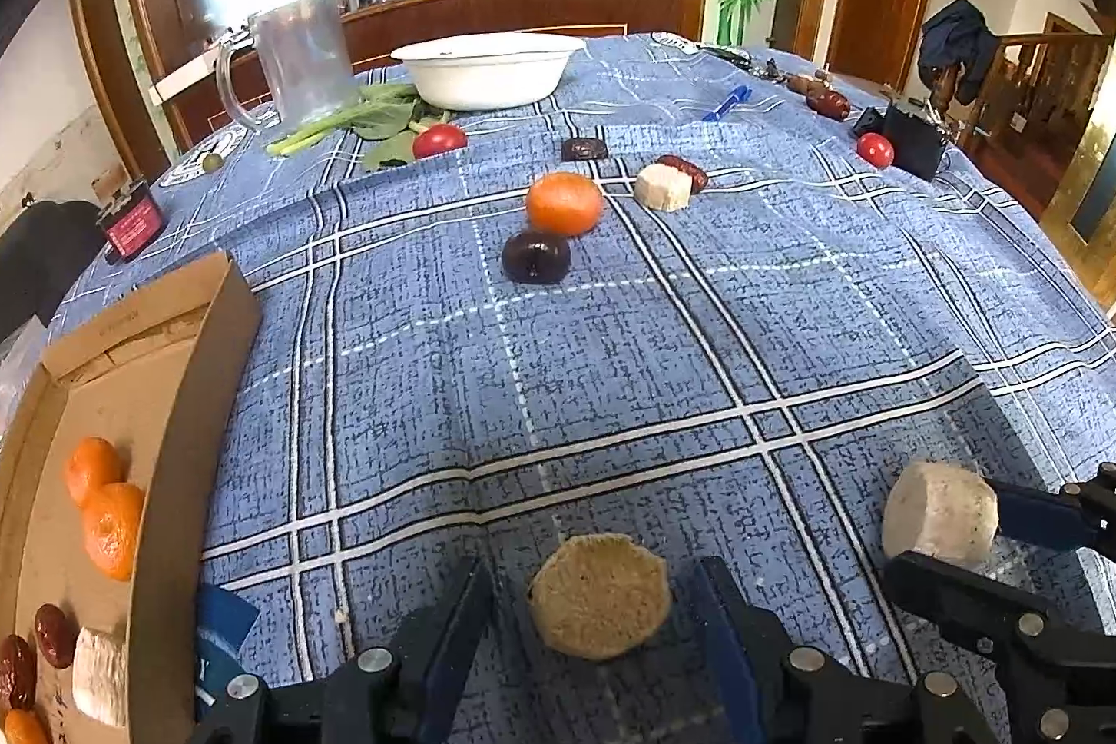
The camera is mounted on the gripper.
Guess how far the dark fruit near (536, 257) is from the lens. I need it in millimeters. The dark fruit near (536, 257) sits about 173 mm away.
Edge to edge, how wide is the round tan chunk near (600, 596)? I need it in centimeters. About 3.2 cm, judging by the image.
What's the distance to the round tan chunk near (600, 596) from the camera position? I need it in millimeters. It's 102 mm away.
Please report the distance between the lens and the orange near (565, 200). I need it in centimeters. Estimated at 18.2 cm.
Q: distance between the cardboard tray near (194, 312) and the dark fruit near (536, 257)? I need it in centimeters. Roughly 17.5 cm in a straight line.
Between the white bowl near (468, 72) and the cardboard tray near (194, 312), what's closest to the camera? The cardboard tray sits closer.
